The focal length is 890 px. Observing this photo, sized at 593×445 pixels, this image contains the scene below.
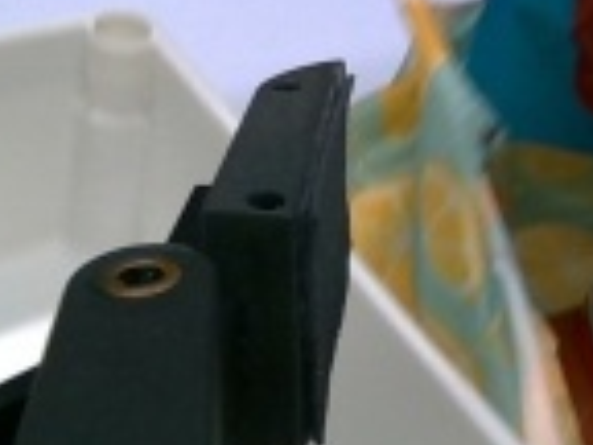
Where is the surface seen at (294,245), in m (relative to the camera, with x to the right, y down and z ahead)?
(0.000, 0.002, 0.077)

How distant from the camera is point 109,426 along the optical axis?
0.059 meters

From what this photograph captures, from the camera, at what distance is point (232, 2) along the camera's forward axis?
41.7 centimetres

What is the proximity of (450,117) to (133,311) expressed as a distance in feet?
0.542

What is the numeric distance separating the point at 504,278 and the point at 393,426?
41 mm

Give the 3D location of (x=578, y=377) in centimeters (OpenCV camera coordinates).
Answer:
(7.0, 3.8, 21.8)

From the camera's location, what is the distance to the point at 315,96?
0.311 feet

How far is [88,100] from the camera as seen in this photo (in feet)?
0.846

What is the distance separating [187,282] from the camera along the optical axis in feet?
0.239

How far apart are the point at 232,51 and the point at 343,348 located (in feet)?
0.692

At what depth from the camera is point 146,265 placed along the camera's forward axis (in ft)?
0.246

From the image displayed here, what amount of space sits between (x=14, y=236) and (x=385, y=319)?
134 mm

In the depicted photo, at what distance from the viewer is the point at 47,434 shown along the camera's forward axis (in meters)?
0.059

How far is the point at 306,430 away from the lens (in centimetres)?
8.8

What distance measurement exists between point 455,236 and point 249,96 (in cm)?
17.1

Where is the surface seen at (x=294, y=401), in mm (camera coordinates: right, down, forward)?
(0, 16, 84)

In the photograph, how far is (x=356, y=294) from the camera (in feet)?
0.657
